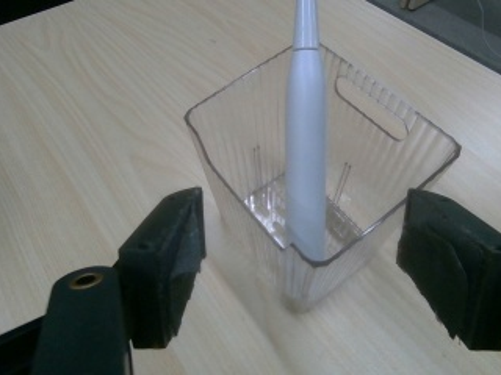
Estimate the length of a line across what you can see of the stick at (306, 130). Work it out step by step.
Real span ~ 2.2 cm
Endpoints: (285, 130), (324, 130)
Span in the image = 324 - 285 = 39 px
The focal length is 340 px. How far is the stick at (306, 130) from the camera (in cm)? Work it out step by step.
Depth = focal length * real span / span in the image = 340 * 2.2 / 39 = 19.2 cm
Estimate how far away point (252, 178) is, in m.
0.26
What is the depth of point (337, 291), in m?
0.24
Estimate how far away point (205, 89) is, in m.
0.34
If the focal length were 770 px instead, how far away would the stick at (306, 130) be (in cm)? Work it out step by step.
Depth = focal length * real span / span in the image = 770 * 2.2 / 39 = 43.4 cm
